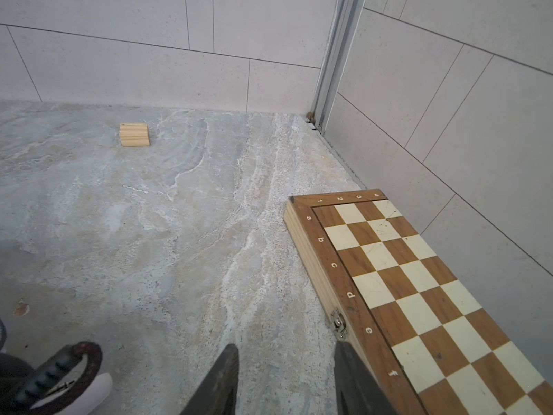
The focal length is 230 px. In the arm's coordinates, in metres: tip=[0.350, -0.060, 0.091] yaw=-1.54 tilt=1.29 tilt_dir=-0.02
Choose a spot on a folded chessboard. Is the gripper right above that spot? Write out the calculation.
Folded chessboard: pixel (415, 287)
Spot straight below the gripper: (262, 405)
Offset right in the picture ~ 0.120 m
Offset up in the picture ~ 0.072 m
Picture right, in the arm's axes = (cos(yaw), sin(yaw)) = (cos(-1.54), sin(-1.54)) = (0.031, -1.000)
Picture up, in the arm's axes = (-sin(yaw), cos(yaw)) = (1.000, 0.031)
Move = offset right * picture right + offset up * picture up = 0.120 * (0.031, -1.000) + 0.072 * (1.000, 0.031) = (0.076, -0.118) m
New position = tip + move = (0.350, -0.060) + (0.076, -0.118) = (0.426, -0.178) m
Length of the move = sqrt(0.076**2 + (-0.118)**2) = 0.140 m
Lined up (within 0.02 m)? 0.140 >= 0.02, so no
